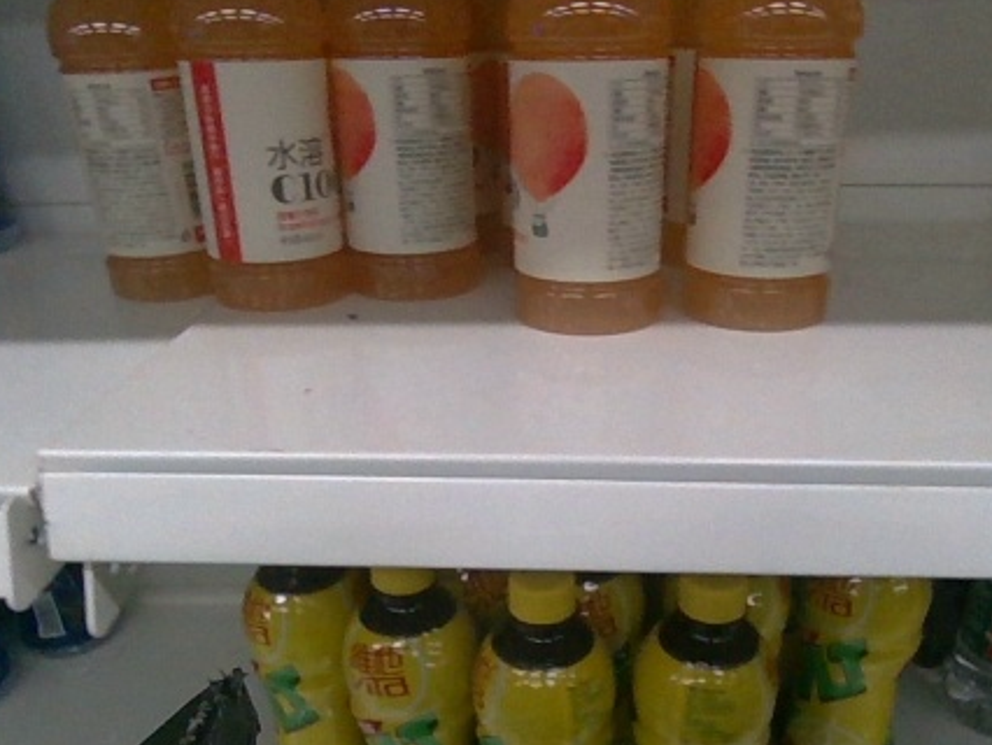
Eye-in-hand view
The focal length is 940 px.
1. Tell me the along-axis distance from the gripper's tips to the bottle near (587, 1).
~12.3in
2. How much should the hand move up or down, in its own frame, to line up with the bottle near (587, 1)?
2.3in up
